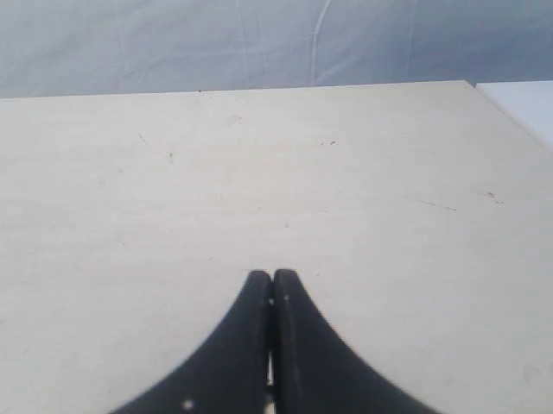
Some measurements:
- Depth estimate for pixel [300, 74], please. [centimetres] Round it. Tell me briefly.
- Maybe 77 cm.
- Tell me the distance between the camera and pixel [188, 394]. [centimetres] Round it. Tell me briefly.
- 6 cm or so.
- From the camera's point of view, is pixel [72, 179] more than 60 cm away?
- No
